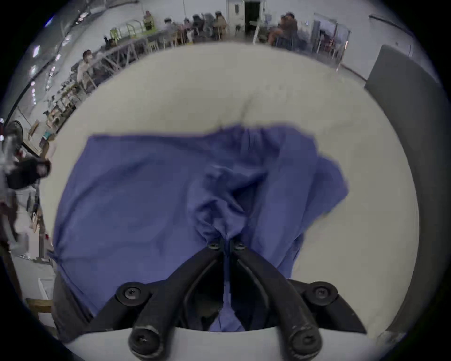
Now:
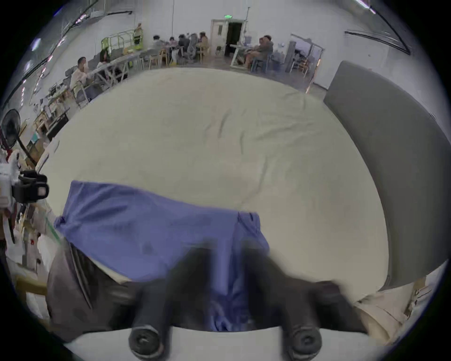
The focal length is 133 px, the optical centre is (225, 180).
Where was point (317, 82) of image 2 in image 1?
[346, 64]
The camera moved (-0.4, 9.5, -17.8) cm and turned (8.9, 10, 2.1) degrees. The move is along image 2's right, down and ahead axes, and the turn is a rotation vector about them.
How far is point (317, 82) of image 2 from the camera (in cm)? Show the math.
Match in image 1: (346, 64)
Lens distortion: too large to triangulate
Depth by eye ≈ 432.8 cm
